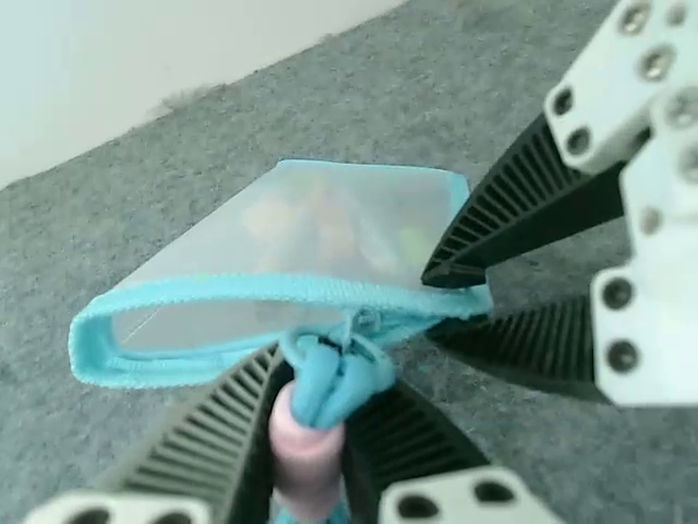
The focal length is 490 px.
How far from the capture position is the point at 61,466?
24.4 centimetres

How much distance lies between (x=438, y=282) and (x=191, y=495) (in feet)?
0.343

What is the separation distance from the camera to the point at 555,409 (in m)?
0.211

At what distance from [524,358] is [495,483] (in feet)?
0.165

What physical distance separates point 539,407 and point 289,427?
0.158m

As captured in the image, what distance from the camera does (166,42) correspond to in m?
0.413

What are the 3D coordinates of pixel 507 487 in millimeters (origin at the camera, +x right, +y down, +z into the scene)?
(23, 32, 70)

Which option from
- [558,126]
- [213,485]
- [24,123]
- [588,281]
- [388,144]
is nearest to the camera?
[213,485]

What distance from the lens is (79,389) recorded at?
0.891ft

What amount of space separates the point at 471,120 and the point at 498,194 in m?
0.225

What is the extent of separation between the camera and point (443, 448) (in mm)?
83

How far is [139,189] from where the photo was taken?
382 mm

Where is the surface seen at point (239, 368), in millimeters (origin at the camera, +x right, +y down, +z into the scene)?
(-23, 23, 106)

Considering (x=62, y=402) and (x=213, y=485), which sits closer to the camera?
(x=213, y=485)

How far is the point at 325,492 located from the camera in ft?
0.325

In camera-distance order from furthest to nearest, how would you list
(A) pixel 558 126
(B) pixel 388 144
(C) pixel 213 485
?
1. (B) pixel 388 144
2. (A) pixel 558 126
3. (C) pixel 213 485

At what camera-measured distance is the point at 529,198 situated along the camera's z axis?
127 millimetres

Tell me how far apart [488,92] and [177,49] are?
261 millimetres

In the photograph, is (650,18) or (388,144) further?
(388,144)

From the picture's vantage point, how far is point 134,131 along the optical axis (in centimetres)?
44.2

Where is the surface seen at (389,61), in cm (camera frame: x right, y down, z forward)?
(3.6, -16.9, 41.4)

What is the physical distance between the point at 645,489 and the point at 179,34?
0.438 metres

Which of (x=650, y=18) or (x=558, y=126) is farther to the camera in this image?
(x=558, y=126)
